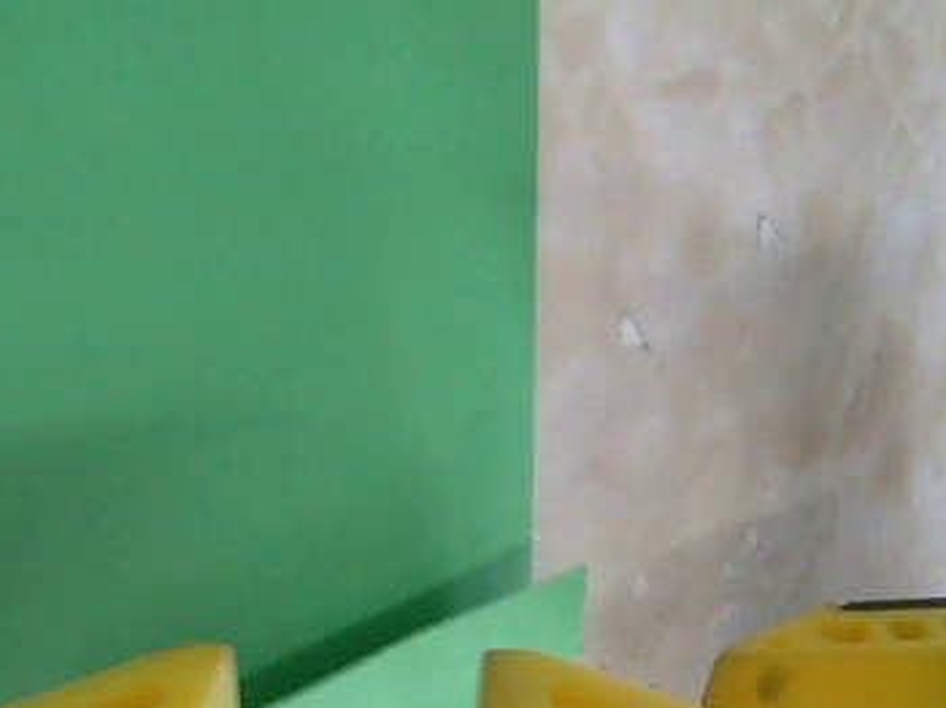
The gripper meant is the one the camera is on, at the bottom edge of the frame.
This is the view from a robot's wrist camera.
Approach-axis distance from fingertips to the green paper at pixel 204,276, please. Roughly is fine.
Close to 5 centimeters.
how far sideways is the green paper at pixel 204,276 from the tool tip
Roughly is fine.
For the green paper at pixel 204,276: 2 centimeters to the left.
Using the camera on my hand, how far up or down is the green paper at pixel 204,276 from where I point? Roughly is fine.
Go 2 centimeters up.
